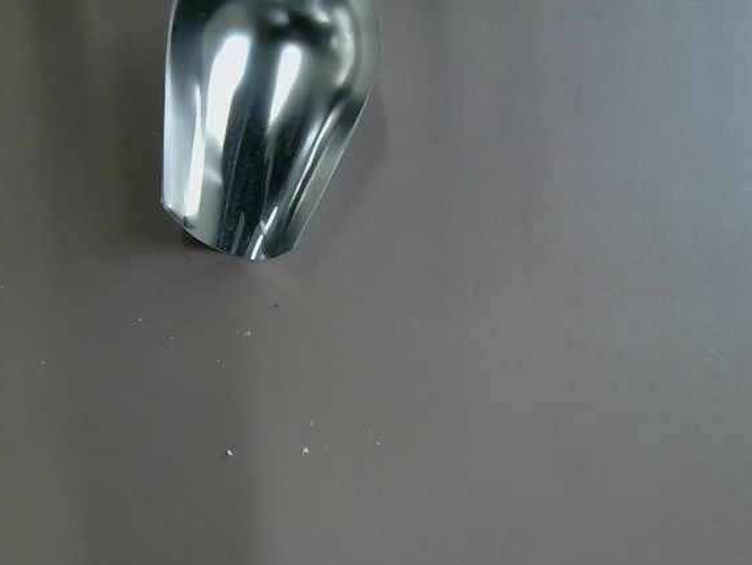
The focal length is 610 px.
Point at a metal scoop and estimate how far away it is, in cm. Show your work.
Pixel: (270, 78)
Opposite edges: (164, 125), (353, 130)
Apparent size = sqrt((353 - 164)**2 + (130 - 125)**2) = 189 px
Actual size ~ 8.9 cm
Distance from the camera = focal length * actual size / apparent size = 610 * 8.9 / 189 = 28.7 cm
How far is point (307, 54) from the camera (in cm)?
28.9
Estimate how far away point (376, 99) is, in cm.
31.8
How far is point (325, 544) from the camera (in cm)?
31.9
